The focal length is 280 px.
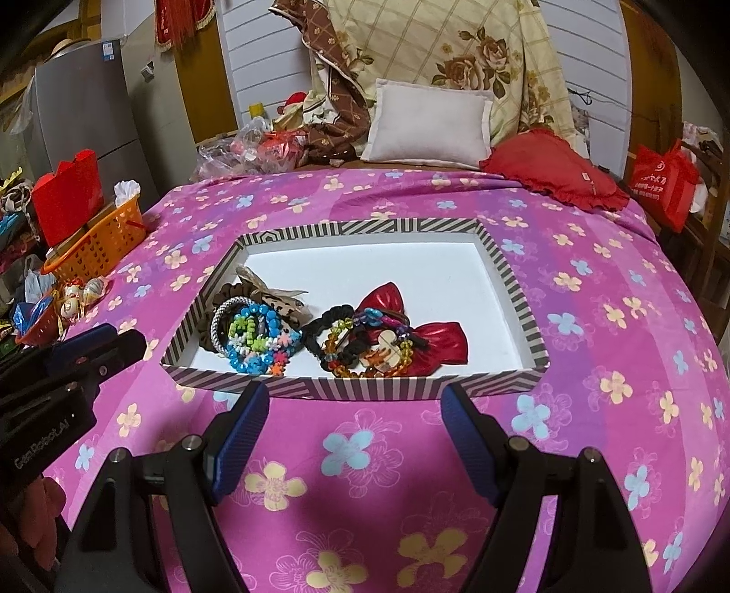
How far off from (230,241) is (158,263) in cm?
14.8

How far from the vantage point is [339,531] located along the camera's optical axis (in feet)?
0.453

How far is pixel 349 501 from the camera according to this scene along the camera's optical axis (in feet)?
0.501

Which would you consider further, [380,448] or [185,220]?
[185,220]

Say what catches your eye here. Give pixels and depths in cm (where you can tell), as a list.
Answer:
- shallow striped box [365, 226]: 34.2 cm
- red bow [433, 342]: 22.2 cm
- blue bead bracelet [255, 335]

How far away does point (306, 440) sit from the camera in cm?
18.9

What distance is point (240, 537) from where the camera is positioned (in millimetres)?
134

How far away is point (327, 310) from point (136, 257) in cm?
52.7

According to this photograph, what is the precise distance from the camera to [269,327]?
251mm

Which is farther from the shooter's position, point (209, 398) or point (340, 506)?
point (209, 398)

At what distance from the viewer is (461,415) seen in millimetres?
91

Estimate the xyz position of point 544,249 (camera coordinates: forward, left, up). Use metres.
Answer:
(0.324, -0.275, 0.090)

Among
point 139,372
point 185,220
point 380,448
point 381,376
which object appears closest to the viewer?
point 380,448

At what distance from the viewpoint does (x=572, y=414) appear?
163 millimetres

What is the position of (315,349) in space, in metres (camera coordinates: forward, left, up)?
(0.235, 0.031, -0.032)

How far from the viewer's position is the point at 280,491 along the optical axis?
6.32 inches

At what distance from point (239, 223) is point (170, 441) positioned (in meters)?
0.370

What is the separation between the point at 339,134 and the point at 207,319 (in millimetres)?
778
